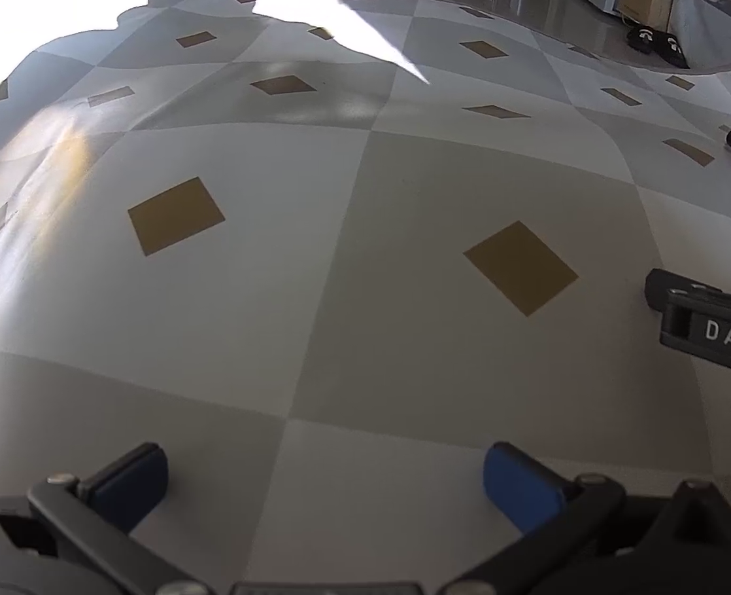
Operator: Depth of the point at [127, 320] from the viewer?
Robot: In this image, the depth of the point at [127, 320] is roughly 0.185 metres.
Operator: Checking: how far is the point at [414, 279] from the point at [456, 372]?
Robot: The Euclidean distance from the point at [414, 279] to the point at [456, 372] measures 0.049 metres.
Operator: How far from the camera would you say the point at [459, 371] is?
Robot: In this image, the depth of the point at [459, 371] is roughly 0.179 metres.
